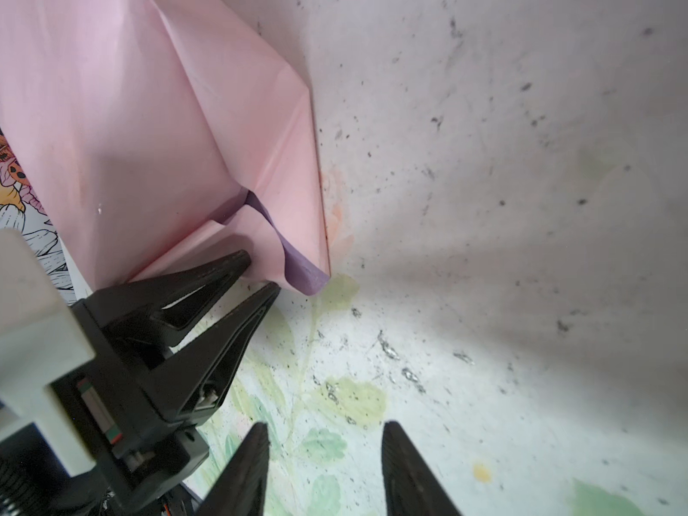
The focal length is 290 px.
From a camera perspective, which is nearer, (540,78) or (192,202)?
(540,78)

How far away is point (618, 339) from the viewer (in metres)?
0.09

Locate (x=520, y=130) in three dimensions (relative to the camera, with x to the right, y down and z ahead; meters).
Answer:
(0.055, -0.037, 0.097)

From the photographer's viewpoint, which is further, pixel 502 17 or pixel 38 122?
pixel 38 122

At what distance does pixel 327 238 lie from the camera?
14.8cm

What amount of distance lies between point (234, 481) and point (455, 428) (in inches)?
3.87

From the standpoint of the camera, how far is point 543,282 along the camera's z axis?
0.10 metres

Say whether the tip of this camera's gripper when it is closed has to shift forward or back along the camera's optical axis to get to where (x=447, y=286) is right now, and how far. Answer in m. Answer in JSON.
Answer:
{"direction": "forward", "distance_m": 0.026}

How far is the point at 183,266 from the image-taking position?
15.7 cm

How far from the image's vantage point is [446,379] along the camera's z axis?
12.4 centimetres

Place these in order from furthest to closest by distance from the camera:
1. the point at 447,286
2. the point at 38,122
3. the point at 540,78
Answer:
1. the point at 38,122
2. the point at 447,286
3. the point at 540,78

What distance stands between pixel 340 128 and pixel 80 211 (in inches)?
4.98

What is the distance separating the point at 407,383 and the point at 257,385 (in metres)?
0.12

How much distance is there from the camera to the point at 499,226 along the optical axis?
0.10m

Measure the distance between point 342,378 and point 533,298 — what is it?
10.0 cm

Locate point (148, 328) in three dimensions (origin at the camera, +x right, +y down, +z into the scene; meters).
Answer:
(-0.102, 0.034, 0.143)

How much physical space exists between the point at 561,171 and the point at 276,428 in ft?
0.71

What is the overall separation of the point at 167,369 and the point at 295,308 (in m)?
0.07

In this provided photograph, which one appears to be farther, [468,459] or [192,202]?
[192,202]

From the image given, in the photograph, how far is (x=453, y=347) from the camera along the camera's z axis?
0.12m

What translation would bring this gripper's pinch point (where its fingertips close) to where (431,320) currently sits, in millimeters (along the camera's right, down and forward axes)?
(44, -30, 33)

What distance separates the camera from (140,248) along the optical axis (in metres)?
0.14

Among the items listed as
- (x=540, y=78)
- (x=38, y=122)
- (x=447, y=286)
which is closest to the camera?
(x=540, y=78)

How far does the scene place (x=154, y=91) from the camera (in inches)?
4.37

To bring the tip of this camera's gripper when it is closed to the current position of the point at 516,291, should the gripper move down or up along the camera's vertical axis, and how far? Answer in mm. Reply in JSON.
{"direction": "up", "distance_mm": 44}

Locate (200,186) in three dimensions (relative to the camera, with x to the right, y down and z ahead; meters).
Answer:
(-0.074, -0.034, 0.144)

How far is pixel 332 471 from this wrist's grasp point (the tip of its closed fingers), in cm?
11.3
